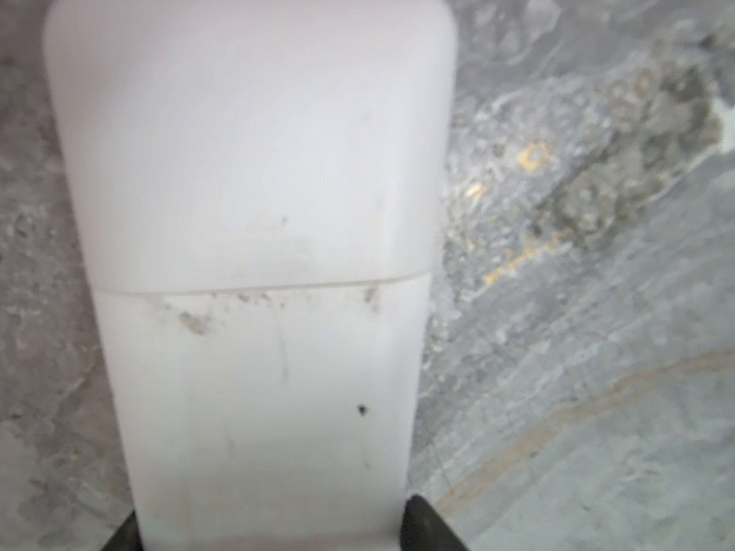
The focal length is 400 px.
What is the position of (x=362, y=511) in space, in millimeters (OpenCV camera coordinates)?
(-1, 43, 76)

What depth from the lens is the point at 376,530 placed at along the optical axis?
0.079 metres

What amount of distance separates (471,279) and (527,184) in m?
0.019

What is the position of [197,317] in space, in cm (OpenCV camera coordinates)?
(-2.6, 0.6, 5.6)

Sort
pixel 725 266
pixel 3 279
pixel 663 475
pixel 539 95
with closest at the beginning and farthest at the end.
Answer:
pixel 3 279, pixel 539 95, pixel 725 266, pixel 663 475

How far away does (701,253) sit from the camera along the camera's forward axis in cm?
10.2

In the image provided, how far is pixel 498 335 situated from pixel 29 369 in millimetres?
98

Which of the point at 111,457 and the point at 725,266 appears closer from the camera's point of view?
the point at 111,457

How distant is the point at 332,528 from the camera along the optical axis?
7.5 centimetres

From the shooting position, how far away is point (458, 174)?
0.260 feet

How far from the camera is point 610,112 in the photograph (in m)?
0.084

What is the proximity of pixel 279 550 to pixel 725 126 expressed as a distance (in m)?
0.113

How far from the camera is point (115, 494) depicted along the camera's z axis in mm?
79

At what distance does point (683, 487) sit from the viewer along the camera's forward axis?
13.1cm

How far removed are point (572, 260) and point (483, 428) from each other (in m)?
0.041

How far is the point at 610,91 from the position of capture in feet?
0.273

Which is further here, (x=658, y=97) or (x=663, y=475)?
(x=663, y=475)

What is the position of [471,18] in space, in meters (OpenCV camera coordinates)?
(0.016, -0.038, 0.071)

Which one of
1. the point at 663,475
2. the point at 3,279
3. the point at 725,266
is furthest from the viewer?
the point at 663,475

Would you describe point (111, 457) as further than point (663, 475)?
No

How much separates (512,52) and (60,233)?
8.3 cm

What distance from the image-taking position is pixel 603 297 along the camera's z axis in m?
0.099

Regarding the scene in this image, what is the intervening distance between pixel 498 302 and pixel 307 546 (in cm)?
6.1
